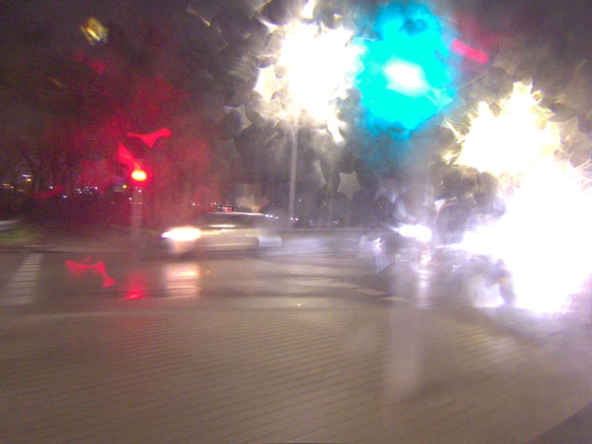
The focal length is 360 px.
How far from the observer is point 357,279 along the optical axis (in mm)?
7760

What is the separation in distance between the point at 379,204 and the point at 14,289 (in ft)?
111

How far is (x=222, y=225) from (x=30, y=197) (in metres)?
41.9

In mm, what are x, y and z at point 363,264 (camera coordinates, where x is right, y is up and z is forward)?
(1925, -1166, 10281)

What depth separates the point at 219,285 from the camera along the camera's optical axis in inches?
265

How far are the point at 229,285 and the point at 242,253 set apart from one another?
537 cm

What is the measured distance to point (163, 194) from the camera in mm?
21279

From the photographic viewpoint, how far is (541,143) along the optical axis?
1849cm

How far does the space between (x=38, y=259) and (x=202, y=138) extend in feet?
34.7

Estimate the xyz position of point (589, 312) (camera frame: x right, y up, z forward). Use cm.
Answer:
(491, -146, 591)

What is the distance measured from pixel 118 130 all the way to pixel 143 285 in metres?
20.9

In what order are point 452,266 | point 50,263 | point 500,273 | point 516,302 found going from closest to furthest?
point 516,302
point 50,263
point 500,273
point 452,266

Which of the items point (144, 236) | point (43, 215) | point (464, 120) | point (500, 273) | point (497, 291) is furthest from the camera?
point (43, 215)

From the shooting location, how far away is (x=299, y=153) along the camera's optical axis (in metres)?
29.5

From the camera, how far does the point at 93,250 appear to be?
12.3 meters

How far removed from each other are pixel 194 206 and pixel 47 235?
11177mm

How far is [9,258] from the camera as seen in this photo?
9577 mm

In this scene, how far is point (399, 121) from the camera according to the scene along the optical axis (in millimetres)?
3123

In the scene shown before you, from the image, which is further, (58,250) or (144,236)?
(144,236)

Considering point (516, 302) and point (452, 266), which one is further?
point (452, 266)

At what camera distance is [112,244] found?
14167 mm

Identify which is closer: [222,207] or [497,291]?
[497,291]

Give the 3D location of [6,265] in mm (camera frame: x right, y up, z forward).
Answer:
(-6247, -917, 8087)
